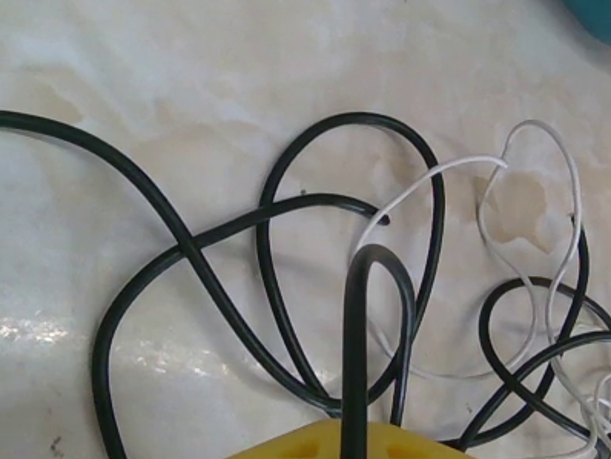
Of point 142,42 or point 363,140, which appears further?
point 363,140

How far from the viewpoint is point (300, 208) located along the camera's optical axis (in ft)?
0.51

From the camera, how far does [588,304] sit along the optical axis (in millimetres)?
223

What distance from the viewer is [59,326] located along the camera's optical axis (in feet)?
0.40

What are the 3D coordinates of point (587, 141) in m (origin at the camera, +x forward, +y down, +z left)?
(0.235, -0.035, -0.113)

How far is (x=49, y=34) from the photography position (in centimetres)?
12.6

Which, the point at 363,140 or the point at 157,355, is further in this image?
the point at 363,140

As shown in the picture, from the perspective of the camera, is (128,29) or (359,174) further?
(359,174)

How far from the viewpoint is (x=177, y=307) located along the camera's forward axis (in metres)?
0.14

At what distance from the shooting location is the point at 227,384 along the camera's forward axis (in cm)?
14.1

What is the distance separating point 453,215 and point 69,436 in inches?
4.84

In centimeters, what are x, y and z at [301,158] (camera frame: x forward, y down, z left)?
(15.8, -1.8, 0.1)

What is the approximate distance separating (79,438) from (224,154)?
69 mm

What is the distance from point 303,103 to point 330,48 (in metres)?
0.02

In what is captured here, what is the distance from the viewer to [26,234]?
12.1 cm

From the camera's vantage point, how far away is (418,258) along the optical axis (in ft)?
0.58

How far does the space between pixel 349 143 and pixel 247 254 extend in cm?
4.4

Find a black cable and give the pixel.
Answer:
[355, 366]

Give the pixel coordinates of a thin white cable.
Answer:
(576, 189)
